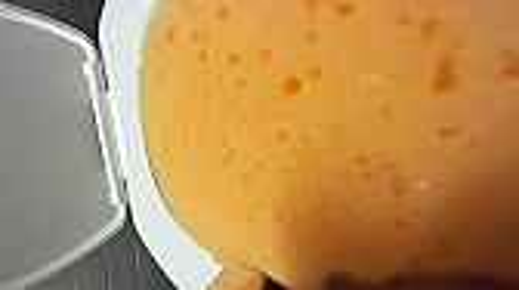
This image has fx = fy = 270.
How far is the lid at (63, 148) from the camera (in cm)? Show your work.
Physical size ≈ 32.3 cm
Edge pixels: (63, 26), (63, 266)
Size in the image = 266 − 26 = 240 px
Distance from the camera = focal length × physical size / size in the image = 270 × 32.3 / 240 = 36.3 cm
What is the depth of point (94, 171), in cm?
38.8
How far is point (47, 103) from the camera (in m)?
0.361
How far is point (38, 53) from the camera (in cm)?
34.8
